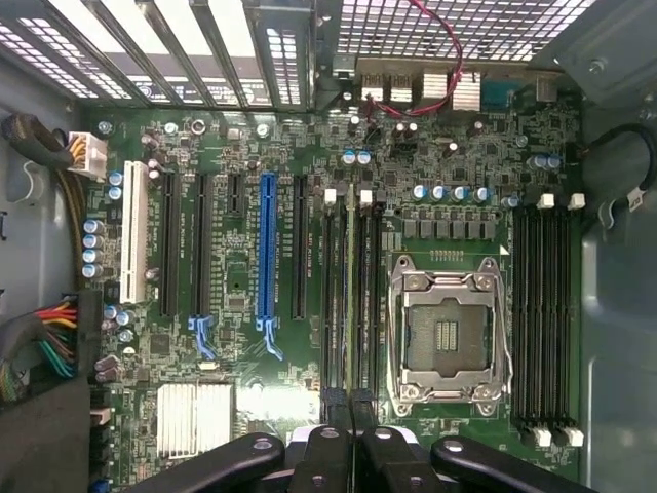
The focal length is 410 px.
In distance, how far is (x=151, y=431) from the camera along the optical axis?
0.835 feet

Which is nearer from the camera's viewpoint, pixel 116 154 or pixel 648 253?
pixel 648 253

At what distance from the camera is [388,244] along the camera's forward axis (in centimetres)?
26.3

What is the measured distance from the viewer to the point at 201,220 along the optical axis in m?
0.255

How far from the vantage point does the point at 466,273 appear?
0.262 meters

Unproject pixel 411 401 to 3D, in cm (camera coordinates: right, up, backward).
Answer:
(5.3, -9.5, -25.7)

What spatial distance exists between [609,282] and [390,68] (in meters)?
0.189

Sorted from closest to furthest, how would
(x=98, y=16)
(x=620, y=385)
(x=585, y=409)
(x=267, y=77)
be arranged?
(x=98, y=16), (x=267, y=77), (x=620, y=385), (x=585, y=409)

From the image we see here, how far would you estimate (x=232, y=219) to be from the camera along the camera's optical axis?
0.260 metres

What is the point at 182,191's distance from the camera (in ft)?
0.850

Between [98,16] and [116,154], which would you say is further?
[116,154]

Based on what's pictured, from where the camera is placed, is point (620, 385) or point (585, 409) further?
point (585, 409)

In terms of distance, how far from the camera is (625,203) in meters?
0.235

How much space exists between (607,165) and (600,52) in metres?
0.079

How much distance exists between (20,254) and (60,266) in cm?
3.1

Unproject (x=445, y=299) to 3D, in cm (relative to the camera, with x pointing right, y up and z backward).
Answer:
(7.5, -3.1, -25.9)

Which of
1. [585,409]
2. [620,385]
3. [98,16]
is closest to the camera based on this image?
[98,16]

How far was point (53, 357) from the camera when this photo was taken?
0.218 meters

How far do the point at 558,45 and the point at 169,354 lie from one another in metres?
0.287

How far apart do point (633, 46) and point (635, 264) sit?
11.7cm

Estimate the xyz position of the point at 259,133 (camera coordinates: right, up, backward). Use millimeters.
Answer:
(-44, 77, -261)

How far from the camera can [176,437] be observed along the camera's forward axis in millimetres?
246

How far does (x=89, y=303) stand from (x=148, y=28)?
15.8 cm
